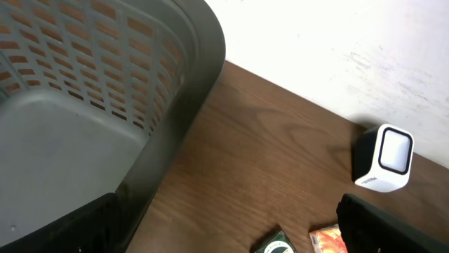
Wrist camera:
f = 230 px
Relative to the gripper, how far over to the left or right is the green packet located at column 276, row 239 (cm)? A rough figure will do. Write numbers in words.
=> Right: eight centimetres
How much must you move, and which ways, to put your fingers on the grey basket located at column 111, row 63 (cm)? A rough figure will do. Write numbers in words.
=> Left: thirteen centimetres, up: two centimetres, forward: nineteen centimetres
Teleop check — nudging the hand 40 centimetres forward, would it still be short of the green packet located at column 276, row 239?
=> No
Seen from my wrist camera, is the green packet located at column 276, row 239 above or below my line, and how far (cm)? A rough figure will do. Write numbers in words.
=> Down: twenty-five centimetres
